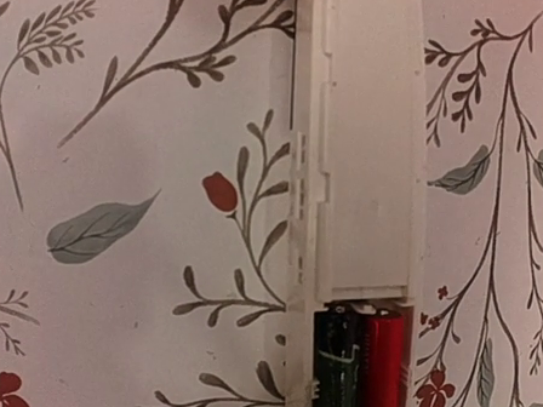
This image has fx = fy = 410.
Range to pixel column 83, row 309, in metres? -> Its depth is about 0.097 metres.
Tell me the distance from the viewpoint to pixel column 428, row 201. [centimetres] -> I'd say 11.7 centimetres.
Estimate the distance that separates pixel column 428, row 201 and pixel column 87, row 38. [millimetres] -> The distance is about 107 millimetres.
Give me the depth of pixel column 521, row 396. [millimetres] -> Its depth is about 124 millimetres.
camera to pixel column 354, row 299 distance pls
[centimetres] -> Roughly 9.1 centimetres.
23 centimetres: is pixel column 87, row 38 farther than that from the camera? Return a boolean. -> False
